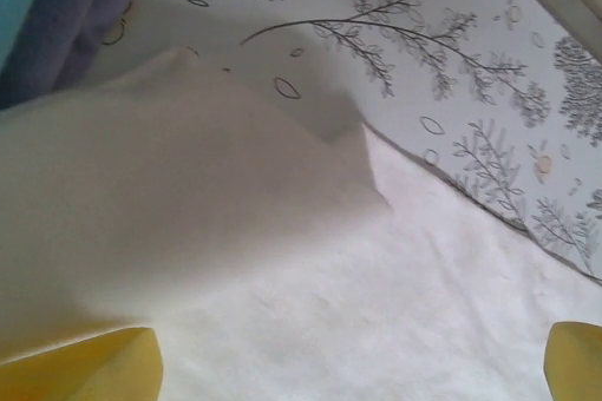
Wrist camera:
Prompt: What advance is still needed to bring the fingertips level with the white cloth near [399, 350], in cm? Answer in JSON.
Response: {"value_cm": 5.5}

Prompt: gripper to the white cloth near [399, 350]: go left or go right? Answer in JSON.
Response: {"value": "right"}

